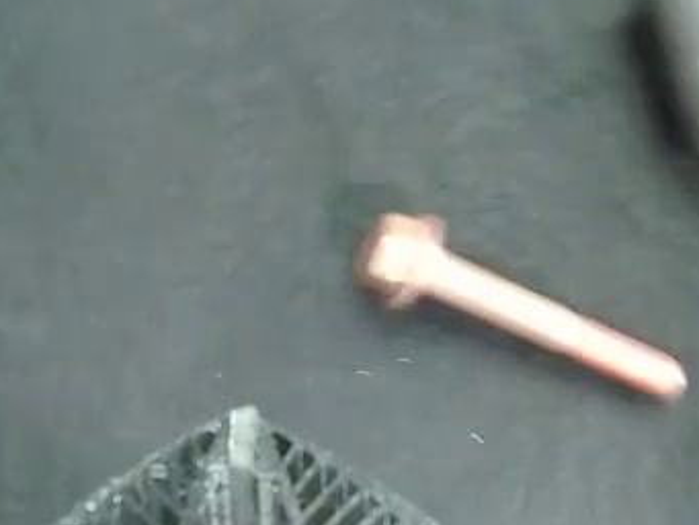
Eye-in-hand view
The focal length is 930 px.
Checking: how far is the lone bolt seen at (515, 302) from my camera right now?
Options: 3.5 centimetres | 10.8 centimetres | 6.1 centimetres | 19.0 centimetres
19.0 centimetres
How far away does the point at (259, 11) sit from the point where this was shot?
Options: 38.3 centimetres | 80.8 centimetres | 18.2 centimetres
18.2 centimetres
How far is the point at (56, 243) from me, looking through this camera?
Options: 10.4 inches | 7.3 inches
7.3 inches
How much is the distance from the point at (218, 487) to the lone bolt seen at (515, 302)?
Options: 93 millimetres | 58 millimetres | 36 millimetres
93 millimetres
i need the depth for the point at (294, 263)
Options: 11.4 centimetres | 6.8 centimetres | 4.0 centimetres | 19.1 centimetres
19.1 centimetres
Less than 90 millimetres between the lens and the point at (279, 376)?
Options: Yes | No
No
